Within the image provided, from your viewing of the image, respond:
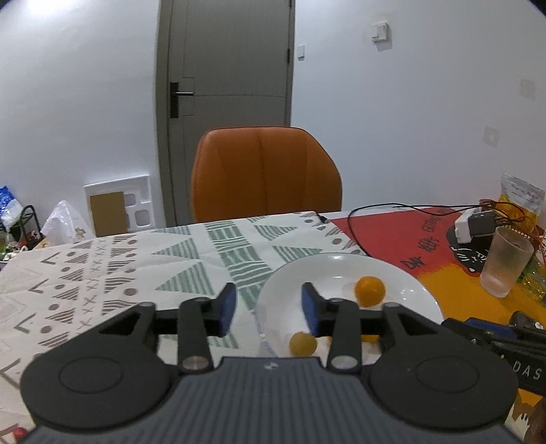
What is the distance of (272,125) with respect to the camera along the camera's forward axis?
160.5cm

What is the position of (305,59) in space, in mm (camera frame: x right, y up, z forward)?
(218, 1031, 1300)

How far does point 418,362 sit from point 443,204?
855 mm

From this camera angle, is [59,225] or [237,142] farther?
[59,225]

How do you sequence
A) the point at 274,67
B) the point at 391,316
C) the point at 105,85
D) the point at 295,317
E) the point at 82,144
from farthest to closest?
the point at 274,67, the point at 82,144, the point at 105,85, the point at 295,317, the point at 391,316

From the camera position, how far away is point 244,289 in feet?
1.02

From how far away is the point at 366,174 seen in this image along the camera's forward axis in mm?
1063

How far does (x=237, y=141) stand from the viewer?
0.70m

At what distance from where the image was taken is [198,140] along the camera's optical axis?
1.47m

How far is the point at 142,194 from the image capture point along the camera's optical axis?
1.46 meters

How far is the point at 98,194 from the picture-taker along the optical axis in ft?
4.30

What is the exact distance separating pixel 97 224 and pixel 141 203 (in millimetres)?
336

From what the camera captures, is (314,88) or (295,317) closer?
(295,317)

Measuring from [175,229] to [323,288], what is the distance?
29.0cm

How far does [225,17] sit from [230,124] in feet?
2.44

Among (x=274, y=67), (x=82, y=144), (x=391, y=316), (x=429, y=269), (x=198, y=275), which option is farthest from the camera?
(x=274, y=67)

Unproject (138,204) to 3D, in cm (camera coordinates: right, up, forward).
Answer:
(-83.9, 15.4, 146.2)

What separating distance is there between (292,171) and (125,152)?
1.14m

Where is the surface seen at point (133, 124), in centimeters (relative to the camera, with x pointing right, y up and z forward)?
(-82.6, 62.5, 127.8)

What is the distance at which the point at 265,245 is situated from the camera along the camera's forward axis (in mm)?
403

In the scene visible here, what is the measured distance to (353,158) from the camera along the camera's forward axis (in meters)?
1.13

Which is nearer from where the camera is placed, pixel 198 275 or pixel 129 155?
pixel 198 275

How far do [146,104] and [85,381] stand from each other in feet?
5.25
